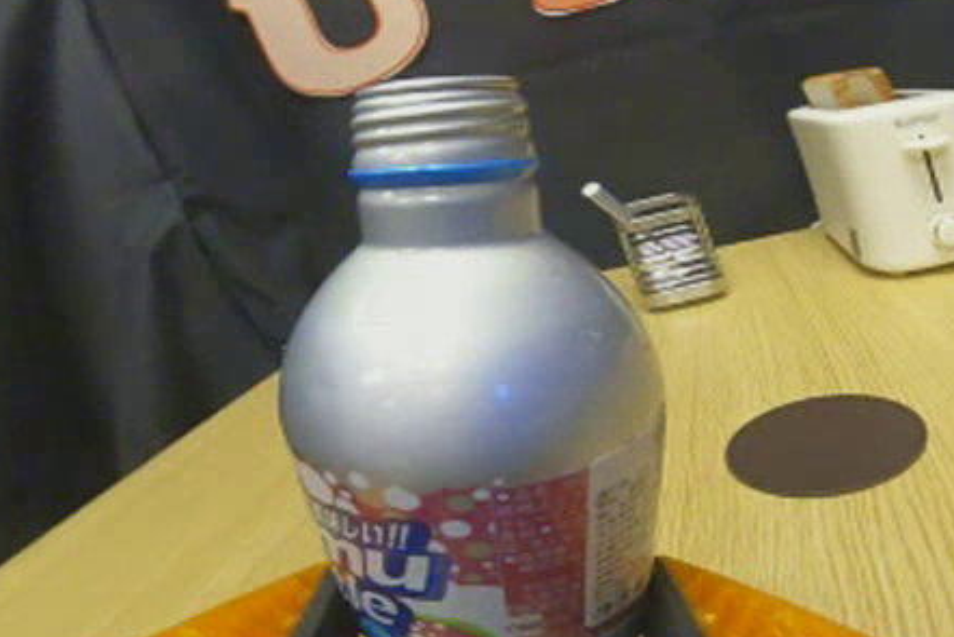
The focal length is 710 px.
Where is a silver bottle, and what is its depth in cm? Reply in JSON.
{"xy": [471, 385], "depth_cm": 9.9}
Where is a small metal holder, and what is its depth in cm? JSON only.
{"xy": [670, 245], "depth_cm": 59.8}
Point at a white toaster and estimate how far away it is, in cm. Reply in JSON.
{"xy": [903, 178], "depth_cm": 43.6}
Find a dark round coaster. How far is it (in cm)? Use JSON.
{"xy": [829, 445], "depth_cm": 29.3}
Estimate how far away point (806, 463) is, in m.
0.287
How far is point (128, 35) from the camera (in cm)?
103.8
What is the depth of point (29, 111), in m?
0.971
